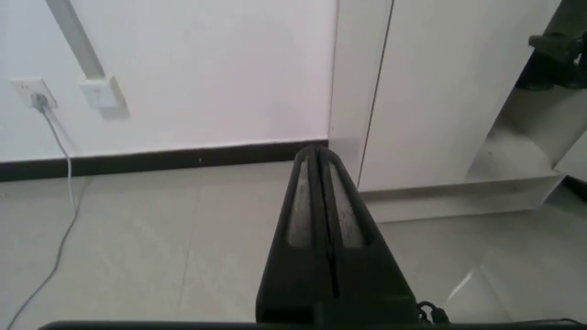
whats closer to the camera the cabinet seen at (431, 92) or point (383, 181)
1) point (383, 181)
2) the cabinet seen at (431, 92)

2)

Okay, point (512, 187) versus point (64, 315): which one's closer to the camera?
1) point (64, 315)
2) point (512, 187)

1)

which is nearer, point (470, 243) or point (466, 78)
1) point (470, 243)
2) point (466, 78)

2)

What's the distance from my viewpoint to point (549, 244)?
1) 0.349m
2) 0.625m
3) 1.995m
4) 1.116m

2)

